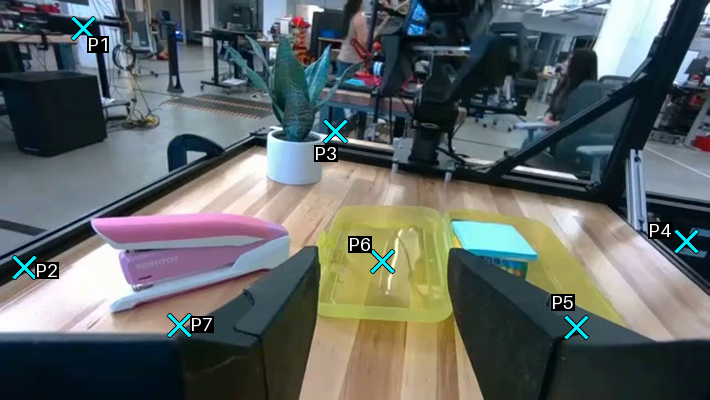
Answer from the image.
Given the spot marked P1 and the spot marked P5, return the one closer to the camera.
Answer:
Looks like the spot marked P5.
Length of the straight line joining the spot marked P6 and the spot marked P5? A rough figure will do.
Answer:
About 0.36 m, straight-line.
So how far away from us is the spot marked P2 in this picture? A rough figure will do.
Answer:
Looks like 0.34 m.
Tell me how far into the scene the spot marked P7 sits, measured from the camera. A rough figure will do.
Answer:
It's 0.30 m away.
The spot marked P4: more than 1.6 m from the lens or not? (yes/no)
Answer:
no
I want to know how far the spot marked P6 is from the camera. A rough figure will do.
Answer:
0.42 m from the camera.
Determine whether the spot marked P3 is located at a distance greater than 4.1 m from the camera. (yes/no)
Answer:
no
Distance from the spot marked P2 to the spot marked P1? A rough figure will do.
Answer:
Roughly 3.66 m.
